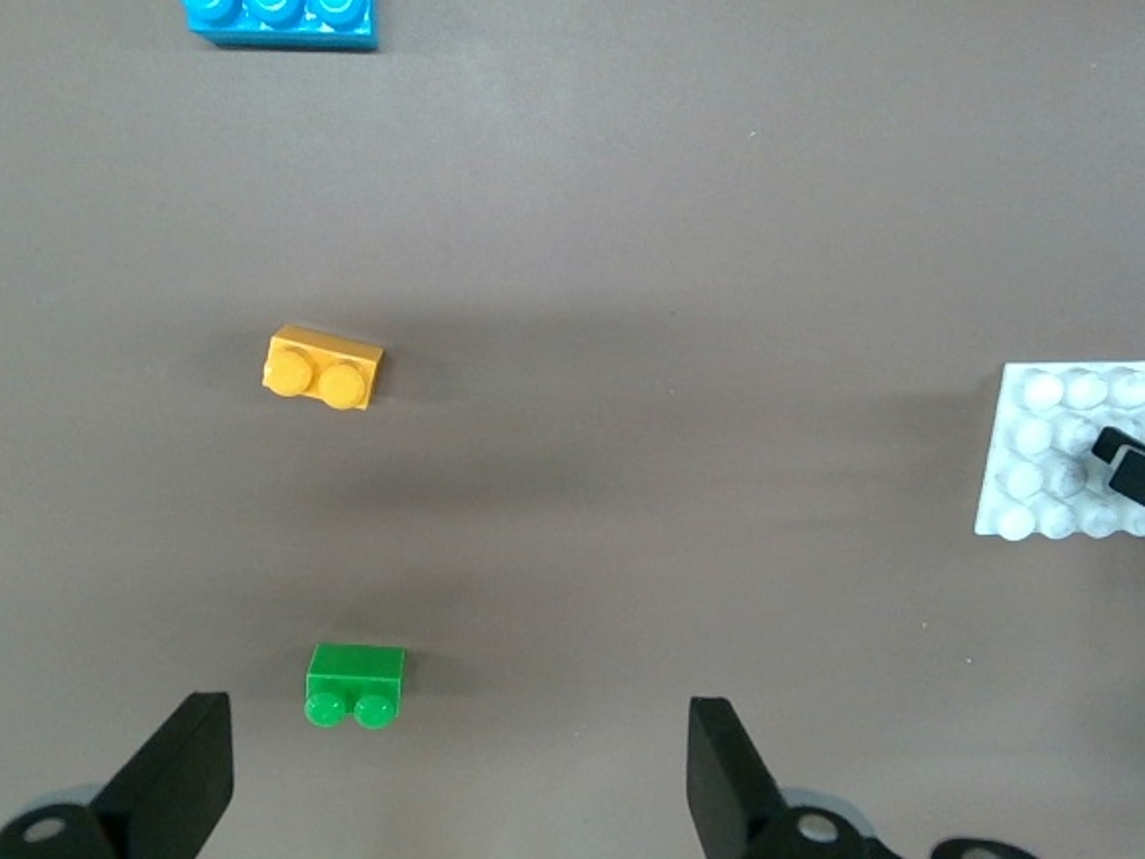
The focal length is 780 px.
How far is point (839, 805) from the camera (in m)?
0.619
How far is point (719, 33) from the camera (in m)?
0.450
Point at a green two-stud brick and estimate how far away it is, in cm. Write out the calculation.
Position in the image: (357, 685)
Edges: (305, 683), (401, 687)
Apparent span = √((401 - 305)² + (687 - 683)²) = 96 px
True span ≈ 6.3 cm
Distance = focal length · true span / apparent span = 780 · 6.3 / 96 = 51.2 cm
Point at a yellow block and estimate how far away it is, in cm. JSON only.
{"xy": [323, 371], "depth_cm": 45.5}
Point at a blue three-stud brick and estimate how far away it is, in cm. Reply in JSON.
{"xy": [277, 7], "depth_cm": 39.3}
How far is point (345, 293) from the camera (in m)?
0.480
